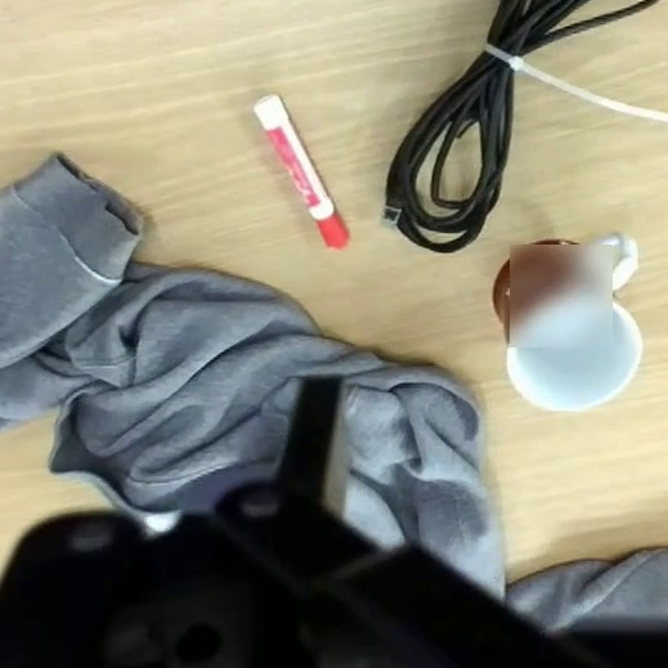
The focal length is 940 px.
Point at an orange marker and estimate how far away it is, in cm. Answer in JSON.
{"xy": [299, 167], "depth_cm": 65.8}
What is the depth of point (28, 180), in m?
0.647
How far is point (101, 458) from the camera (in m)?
0.701
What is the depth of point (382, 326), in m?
0.737
